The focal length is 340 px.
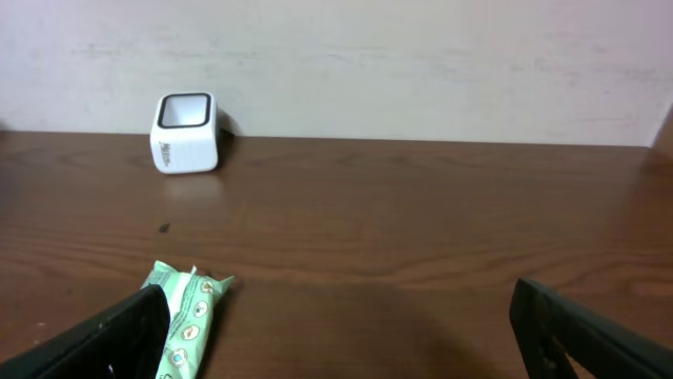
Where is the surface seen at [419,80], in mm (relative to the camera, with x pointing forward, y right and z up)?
(538, 135, 170)

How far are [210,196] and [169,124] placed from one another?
0.420ft

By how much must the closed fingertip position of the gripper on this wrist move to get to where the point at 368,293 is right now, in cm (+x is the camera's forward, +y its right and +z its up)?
(21.0, 3.2, -5.9)

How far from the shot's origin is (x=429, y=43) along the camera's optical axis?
1.671 ft

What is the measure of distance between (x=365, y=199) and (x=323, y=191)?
57 millimetres

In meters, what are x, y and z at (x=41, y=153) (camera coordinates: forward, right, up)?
(0.536, -0.463, 0.055)

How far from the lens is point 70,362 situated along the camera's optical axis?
2.39 inches

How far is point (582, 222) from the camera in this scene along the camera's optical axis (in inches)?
15.80

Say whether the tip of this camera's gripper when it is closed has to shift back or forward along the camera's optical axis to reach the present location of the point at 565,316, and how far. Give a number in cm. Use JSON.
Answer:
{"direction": "back", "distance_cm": 2.0}

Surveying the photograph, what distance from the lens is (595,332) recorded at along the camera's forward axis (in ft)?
0.218

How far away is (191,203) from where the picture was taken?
424 millimetres

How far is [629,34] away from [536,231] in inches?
13.94

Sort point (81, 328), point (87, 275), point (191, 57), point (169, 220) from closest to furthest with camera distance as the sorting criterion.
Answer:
1. point (81, 328)
2. point (87, 275)
3. point (169, 220)
4. point (191, 57)

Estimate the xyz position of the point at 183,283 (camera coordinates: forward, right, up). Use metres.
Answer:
(0.271, -0.119, -0.076)

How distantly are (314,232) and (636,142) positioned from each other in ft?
1.939

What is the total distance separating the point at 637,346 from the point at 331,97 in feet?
1.738

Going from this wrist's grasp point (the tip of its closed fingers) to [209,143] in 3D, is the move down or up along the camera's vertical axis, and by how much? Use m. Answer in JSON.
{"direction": "up", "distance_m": 0.095}

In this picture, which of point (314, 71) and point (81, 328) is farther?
point (314, 71)

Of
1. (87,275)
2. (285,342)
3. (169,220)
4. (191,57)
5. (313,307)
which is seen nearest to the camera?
(285,342)

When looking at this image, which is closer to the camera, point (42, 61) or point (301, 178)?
point (301, 178)

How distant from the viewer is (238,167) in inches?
19.83

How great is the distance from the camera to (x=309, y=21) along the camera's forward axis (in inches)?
19.67

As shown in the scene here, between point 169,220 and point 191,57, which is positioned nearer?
point 169,220

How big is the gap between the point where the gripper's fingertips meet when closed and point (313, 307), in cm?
20.8

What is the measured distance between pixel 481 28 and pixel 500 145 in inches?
7.73

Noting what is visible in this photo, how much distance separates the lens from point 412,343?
26.4 centimetres

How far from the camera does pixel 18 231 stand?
374 millimetres
